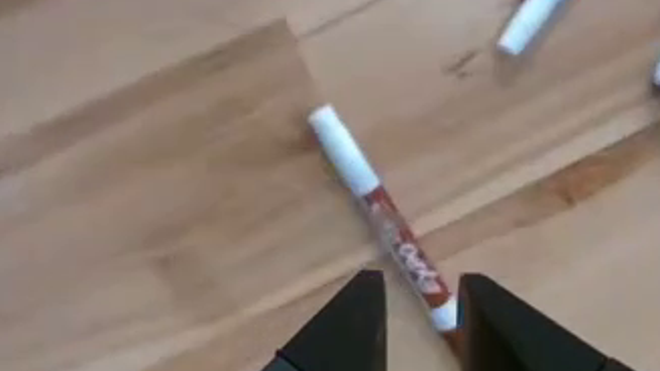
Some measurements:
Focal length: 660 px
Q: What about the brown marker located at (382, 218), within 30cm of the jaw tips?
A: yes
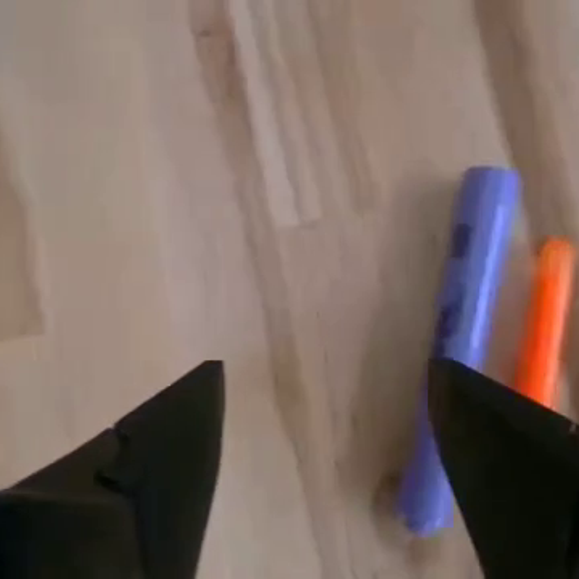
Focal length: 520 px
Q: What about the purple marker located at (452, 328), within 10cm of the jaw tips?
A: yes
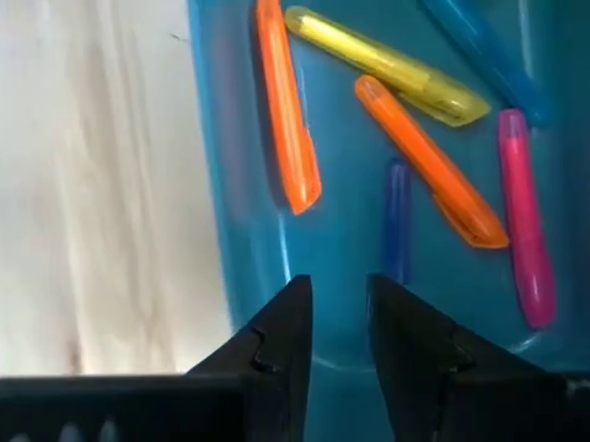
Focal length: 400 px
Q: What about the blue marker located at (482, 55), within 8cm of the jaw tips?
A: no
